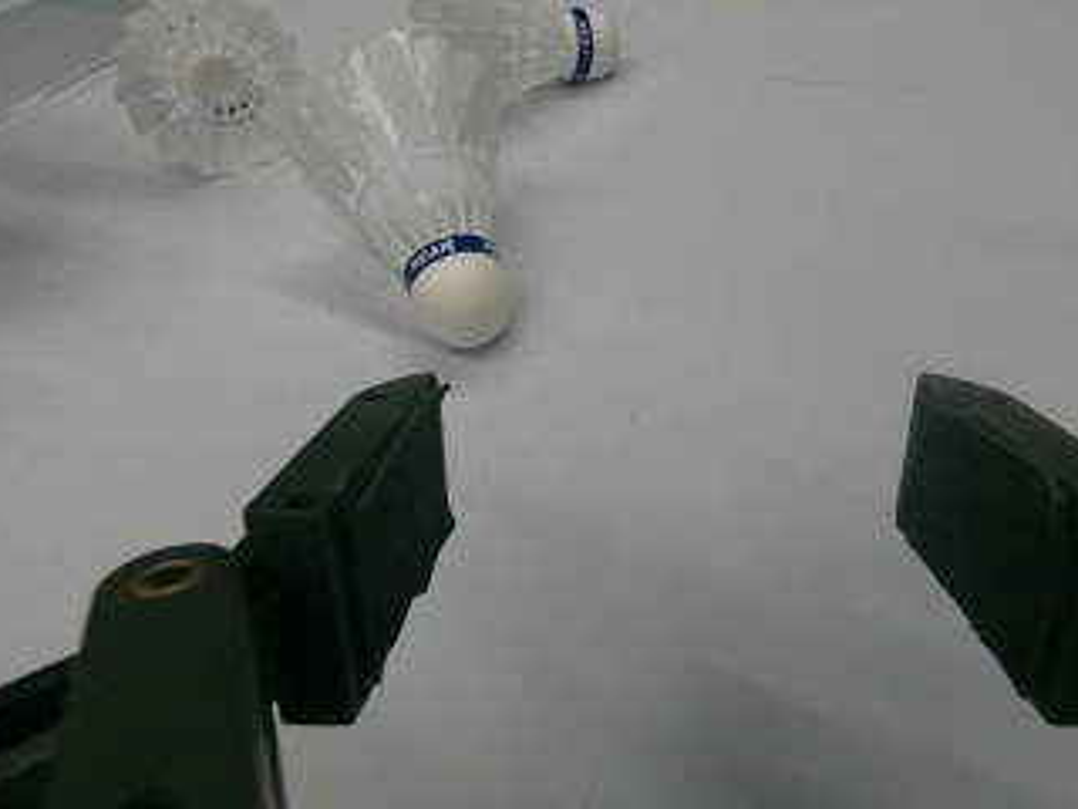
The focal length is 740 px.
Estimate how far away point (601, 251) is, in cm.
21.6
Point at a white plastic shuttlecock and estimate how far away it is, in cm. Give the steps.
Location: (395, 116)
Opposite edges: (341, 58), (501, 262)
Size in the image = √((501 − 341)² + (262 − 58)²) = 259 px
Actual size ≈ 6.8 cm
Depth = focal length × actual size / size in the image = 740 × 6.8 / 259 = 19.4 cm
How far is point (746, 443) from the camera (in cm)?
16.2
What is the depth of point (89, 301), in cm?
23.0
